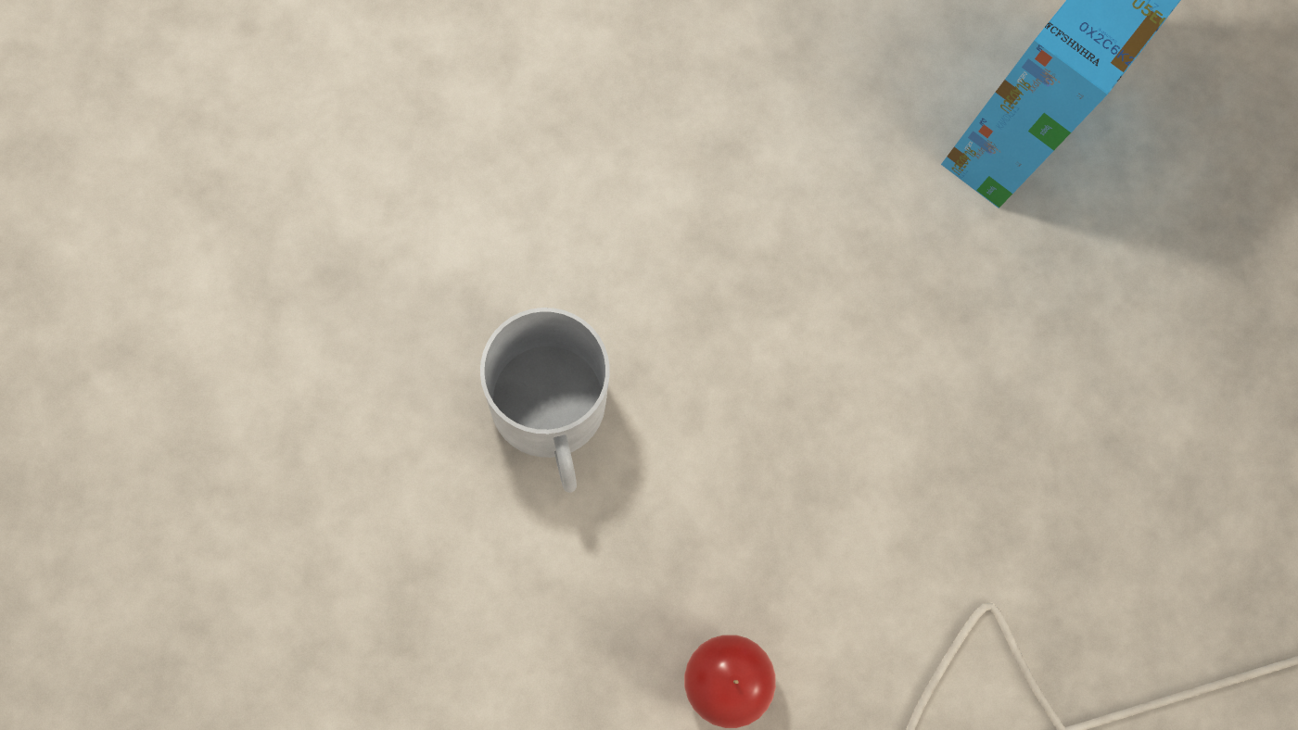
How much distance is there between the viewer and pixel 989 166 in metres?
1.06

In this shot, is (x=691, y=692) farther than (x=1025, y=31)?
No

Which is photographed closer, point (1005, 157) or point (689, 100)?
point (1005, 157)

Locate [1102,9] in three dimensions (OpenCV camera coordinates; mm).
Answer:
(306, -240, 895)

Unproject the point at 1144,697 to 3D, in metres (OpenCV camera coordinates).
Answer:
(0.384, 0.257, 1.028)

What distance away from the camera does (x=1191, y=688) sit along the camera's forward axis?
102.8 centimetres

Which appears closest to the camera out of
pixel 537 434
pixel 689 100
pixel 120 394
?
pixel 537 434

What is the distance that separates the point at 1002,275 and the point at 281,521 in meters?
0.61

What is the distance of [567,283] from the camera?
1.07 metres

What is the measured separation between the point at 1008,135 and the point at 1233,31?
30.4 cm

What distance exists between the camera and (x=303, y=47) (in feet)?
3.62

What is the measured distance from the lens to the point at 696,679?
3.154 feet

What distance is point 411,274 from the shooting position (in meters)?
1.07

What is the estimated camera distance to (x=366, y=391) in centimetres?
104.4

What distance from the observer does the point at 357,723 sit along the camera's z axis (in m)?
0.99

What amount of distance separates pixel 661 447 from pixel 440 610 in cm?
21.1

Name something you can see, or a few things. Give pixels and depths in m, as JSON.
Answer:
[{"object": "mug", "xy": [546, 384], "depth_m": 1.050}]

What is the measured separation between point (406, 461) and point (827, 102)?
459 millimetres
